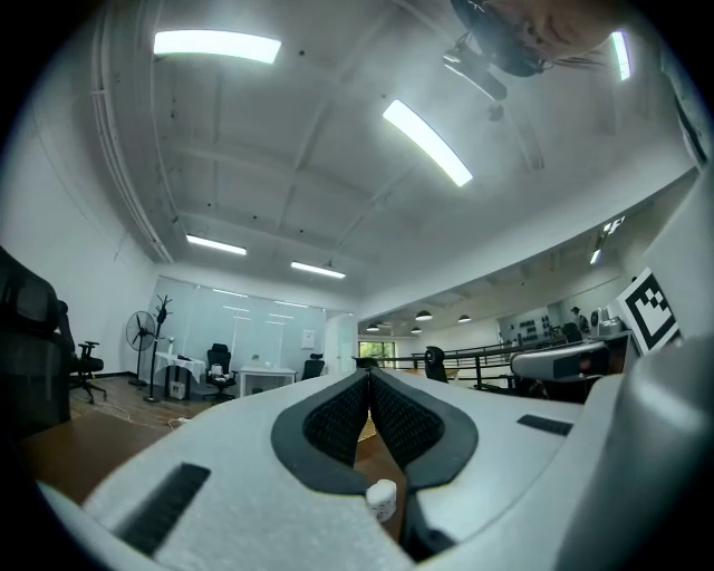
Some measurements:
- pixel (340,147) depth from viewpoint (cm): 209
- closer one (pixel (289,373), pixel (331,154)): pixel (331,154)
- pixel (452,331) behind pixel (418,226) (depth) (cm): 326
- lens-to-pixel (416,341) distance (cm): 737
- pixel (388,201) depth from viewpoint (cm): 303
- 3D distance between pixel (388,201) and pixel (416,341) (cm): 636
